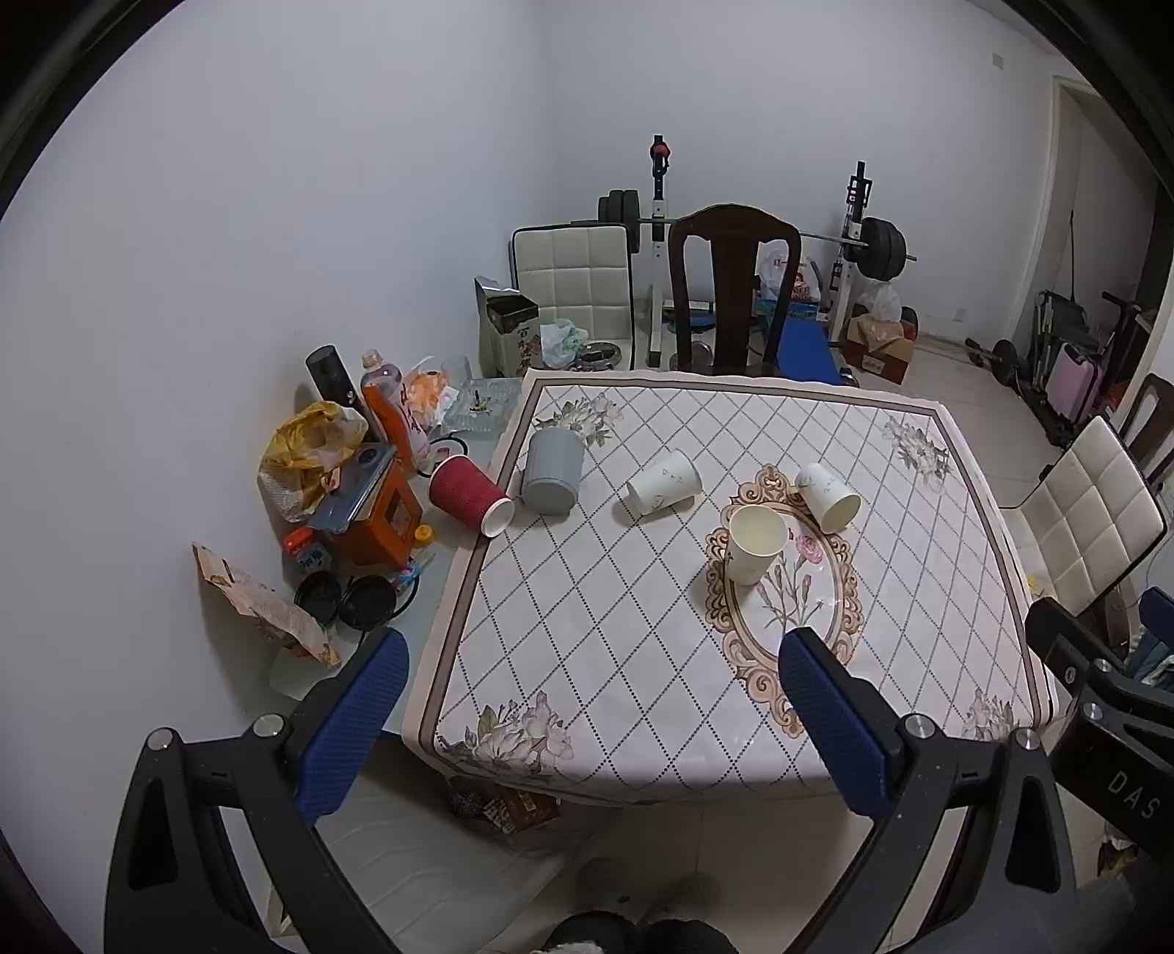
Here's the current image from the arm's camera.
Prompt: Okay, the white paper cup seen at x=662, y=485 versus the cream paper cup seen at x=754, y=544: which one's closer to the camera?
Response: the cream paper cup

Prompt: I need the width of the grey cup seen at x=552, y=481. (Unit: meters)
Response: approximately 0.079 meters

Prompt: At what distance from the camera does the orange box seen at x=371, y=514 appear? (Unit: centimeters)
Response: approximately 53.5 centimeters

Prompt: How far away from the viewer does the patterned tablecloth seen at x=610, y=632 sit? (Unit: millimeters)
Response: approximately 531 millimeters

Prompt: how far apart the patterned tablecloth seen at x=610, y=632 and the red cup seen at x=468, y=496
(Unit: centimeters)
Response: approximately 26.2 centimeters

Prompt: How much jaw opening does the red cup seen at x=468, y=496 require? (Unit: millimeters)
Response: approximately 76 millimeters

